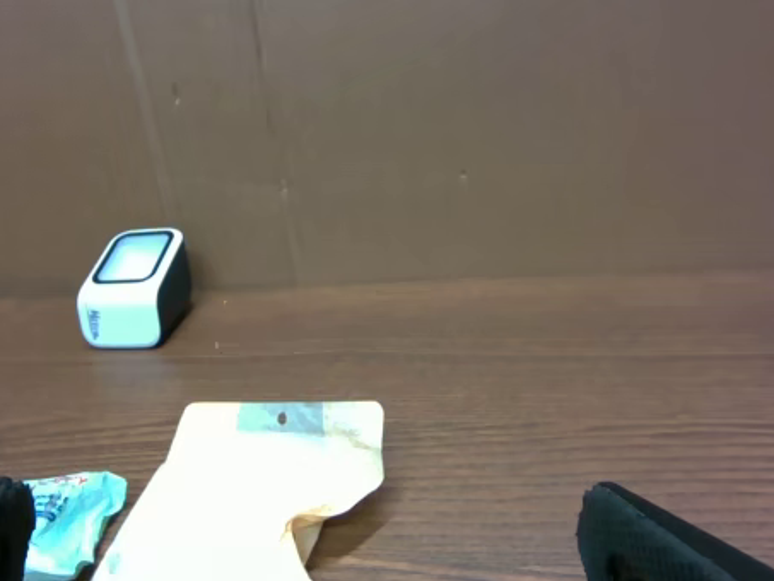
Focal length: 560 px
[request] Should a rope on the teal packet at <76, 498> be pulled rightwards to centre it in the frame?
[reply] Yes.
[request] To shift the view from the beige pouch toward the teal packet at <76, 498>, should the camera pan right or left?
[reply] Left.
